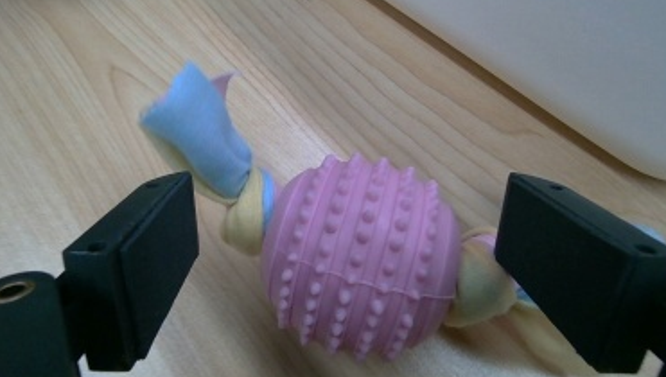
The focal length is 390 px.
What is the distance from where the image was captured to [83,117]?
0.538 feet

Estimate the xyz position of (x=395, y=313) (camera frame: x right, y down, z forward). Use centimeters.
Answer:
(1.6, 3.1, 10.0)

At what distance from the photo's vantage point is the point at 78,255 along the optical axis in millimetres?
60

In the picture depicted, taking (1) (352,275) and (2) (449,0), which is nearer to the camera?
(1) (352,275)

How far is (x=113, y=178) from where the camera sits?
0.151m

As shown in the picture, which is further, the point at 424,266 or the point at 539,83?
the point at 539,83

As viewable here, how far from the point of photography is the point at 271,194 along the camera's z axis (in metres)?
0.097

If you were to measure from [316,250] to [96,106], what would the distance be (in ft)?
0.434

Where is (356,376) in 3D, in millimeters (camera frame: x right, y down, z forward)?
(7, 60, 126)

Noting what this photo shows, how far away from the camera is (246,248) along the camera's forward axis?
112mm

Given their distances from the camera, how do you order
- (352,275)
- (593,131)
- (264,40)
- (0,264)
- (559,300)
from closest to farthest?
(559,300), (352,275), (0,264), (593,131), (264,40)

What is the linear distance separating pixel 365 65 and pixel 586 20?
3.54 inches

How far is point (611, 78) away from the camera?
5.76 inches

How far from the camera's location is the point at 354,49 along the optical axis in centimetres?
19.6

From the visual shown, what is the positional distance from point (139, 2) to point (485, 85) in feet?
0.606

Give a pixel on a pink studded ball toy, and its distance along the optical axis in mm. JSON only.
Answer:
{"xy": [359, 255], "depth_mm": 98}

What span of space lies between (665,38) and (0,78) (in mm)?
262

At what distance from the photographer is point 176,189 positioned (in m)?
0.083
